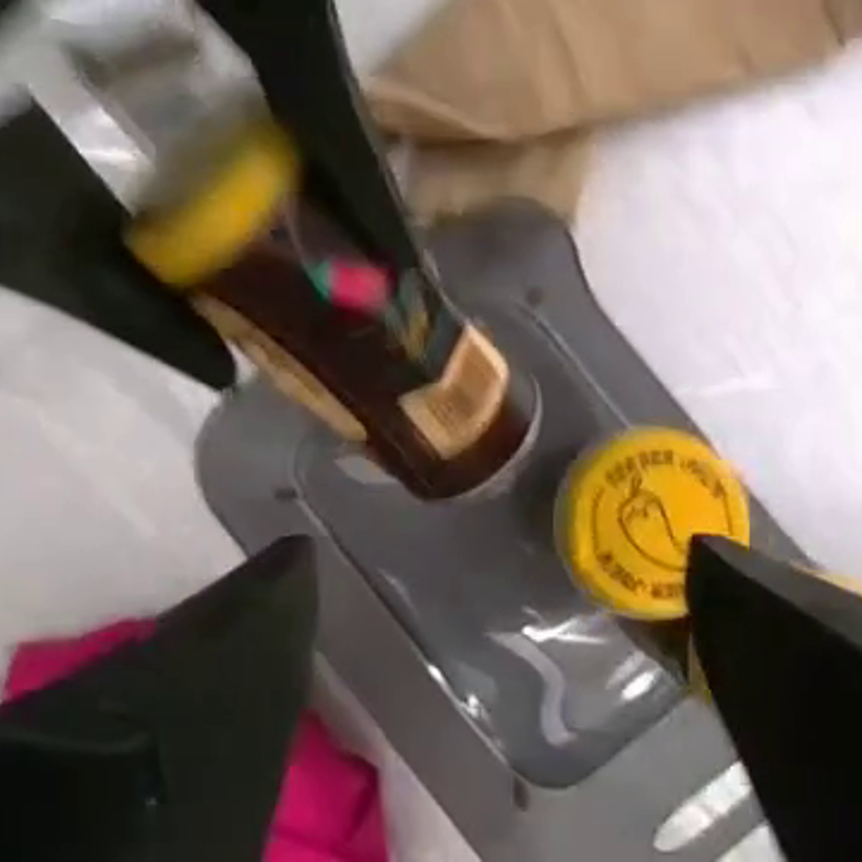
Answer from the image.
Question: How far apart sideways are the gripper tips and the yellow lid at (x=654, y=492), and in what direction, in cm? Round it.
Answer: right by 4

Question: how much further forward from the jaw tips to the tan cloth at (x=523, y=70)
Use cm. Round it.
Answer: 24

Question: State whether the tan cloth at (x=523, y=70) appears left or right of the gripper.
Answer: right

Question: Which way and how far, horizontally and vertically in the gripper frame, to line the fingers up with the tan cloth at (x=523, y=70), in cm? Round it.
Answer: right by 2 / up by 8

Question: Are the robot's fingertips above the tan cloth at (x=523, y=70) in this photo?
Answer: No.

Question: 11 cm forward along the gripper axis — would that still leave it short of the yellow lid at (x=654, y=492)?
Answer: No.

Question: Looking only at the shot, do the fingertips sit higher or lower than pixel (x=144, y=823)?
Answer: Higher.

